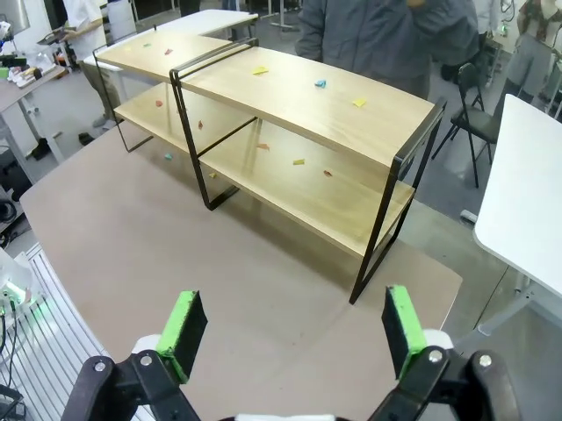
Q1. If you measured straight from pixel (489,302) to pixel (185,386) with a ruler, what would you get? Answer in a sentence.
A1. The vector from pixel (489,302) to pixel (185,386) has a length of 149.7cm.

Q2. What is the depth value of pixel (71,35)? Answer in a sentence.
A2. The distance from the camera to pixel (71,35) is 171.0cm.

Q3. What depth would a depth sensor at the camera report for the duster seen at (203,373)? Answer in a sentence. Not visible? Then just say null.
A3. null

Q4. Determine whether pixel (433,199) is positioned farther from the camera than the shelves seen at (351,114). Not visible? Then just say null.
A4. yes

